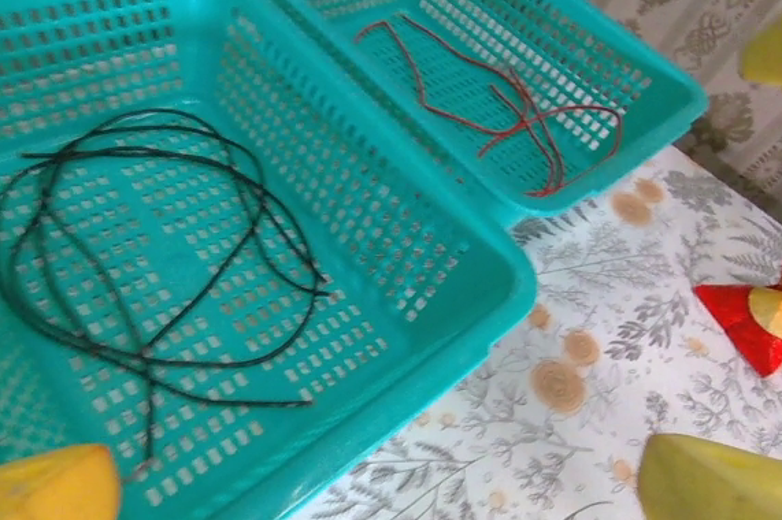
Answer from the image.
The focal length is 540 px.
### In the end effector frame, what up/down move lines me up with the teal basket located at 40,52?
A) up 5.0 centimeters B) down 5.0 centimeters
A)

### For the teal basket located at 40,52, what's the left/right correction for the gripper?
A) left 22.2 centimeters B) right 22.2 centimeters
A)

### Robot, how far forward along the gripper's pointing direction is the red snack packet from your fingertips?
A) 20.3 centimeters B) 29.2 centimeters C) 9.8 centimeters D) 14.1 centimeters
B)

